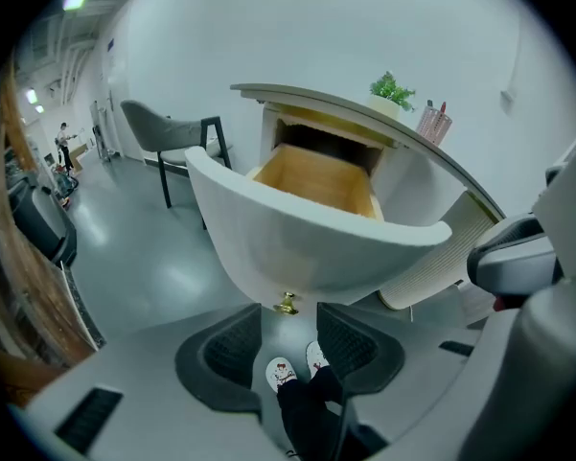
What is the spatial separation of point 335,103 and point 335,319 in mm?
232

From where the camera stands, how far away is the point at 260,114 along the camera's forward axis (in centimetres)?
69.9

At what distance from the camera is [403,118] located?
0.145m

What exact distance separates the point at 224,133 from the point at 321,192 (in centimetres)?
88.2

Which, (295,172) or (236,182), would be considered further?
(295,172)

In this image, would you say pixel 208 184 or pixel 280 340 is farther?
pixel 280 340

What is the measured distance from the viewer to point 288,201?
69 millimetres

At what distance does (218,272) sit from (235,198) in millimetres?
808

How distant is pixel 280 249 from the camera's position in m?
0.097

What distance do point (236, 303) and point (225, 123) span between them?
109.7 centimetres

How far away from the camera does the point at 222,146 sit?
28.58 inches

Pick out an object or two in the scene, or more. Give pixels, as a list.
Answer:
- chair (168, 134)

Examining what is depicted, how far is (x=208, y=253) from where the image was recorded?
0.820 metres

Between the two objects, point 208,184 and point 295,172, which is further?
point 295,172

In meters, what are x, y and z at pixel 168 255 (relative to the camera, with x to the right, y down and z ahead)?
(-0.754, 0.155, 0.759)

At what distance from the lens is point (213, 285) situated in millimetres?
703

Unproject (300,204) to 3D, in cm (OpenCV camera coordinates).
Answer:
(0.6, -1.3, 7.0)

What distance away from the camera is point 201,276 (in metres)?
0.722
